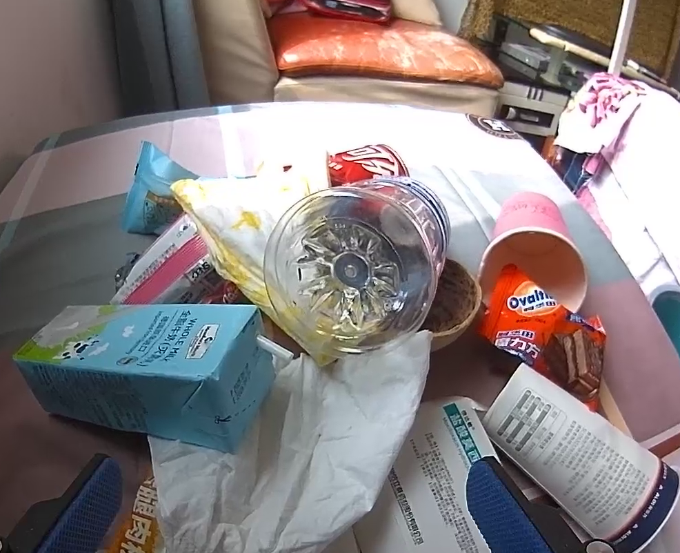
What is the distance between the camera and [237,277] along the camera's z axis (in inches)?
7.71

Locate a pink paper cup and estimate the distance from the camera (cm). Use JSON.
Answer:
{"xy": [538, 239], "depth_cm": 23.1}

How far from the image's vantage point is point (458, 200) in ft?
1.17

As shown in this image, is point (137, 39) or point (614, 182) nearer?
point (614, 182)

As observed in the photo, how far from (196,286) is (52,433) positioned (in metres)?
0.12

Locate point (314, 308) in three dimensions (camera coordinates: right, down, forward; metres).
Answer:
(-0.011, 0.014, 0.179)

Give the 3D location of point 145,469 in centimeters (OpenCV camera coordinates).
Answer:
(-9.3, 9.1, 17.3)

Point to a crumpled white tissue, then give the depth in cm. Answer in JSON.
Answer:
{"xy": [282, 482], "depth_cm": 14.6}

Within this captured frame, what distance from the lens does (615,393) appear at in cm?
23.5

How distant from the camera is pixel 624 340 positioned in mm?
271

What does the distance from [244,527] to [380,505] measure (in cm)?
5.6

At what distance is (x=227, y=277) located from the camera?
7.73 inches

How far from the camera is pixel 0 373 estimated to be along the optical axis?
196mm

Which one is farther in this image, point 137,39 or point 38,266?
point 137,39

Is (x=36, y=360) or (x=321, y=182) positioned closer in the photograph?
(x=36, y=360)

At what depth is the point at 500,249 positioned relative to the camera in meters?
0.24

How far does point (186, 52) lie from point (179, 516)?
0.93 meters

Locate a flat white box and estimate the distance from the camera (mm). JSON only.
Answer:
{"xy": [448, 550], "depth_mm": 142}

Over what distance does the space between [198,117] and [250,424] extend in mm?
381

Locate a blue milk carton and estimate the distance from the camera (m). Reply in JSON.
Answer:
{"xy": [143, 365], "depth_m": 0.141}

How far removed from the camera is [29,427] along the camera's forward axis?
0.578 feet

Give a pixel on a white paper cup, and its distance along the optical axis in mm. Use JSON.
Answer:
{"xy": [578, 455], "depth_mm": 158}

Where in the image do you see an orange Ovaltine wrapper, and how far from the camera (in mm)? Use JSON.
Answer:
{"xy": [543, 324], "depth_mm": 210}
